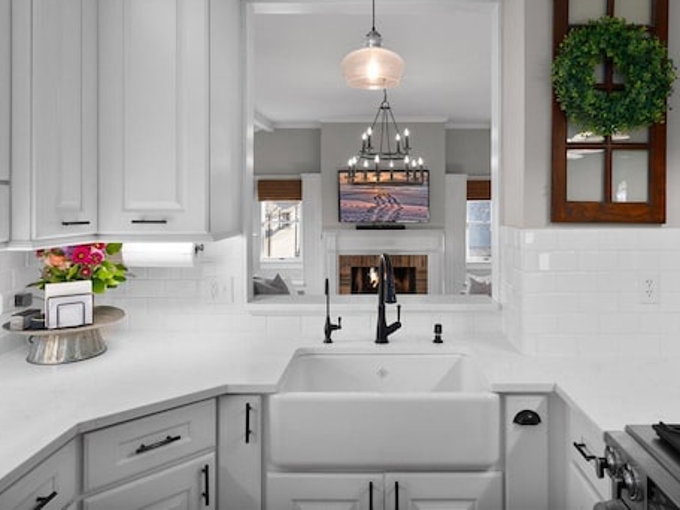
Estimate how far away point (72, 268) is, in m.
1.952
